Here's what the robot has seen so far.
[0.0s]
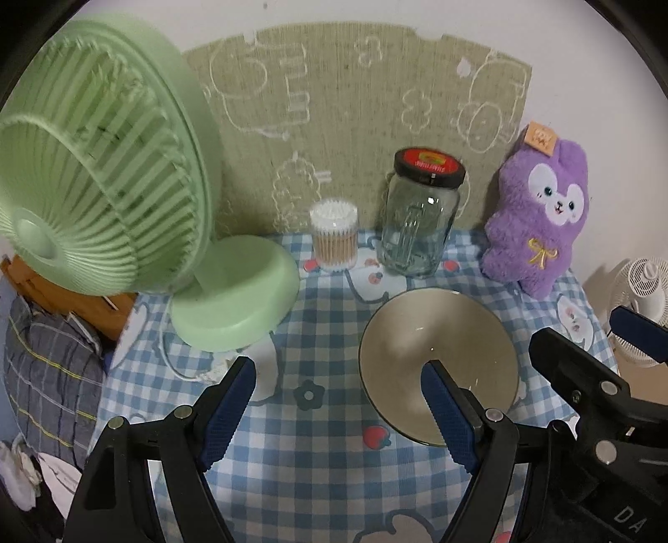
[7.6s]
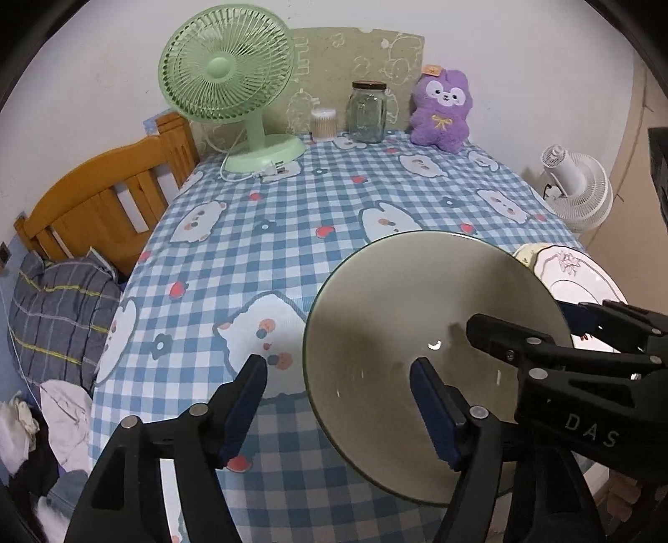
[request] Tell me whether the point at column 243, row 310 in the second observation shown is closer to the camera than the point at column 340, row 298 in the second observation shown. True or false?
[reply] false
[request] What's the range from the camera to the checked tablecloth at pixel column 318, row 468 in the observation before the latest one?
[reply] 17.9 centimeters from the camera.
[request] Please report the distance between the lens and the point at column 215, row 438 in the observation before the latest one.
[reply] 6.8 centimeters.
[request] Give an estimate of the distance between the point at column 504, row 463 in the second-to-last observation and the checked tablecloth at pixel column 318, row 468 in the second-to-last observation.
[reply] Around 17.7 centimeters.
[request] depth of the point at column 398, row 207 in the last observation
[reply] The camera is 32.5 centimeters from the point at column 398, row 207 in the last observation.
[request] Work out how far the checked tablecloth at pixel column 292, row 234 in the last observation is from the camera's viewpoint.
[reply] 29.3 centimeters from the camera.
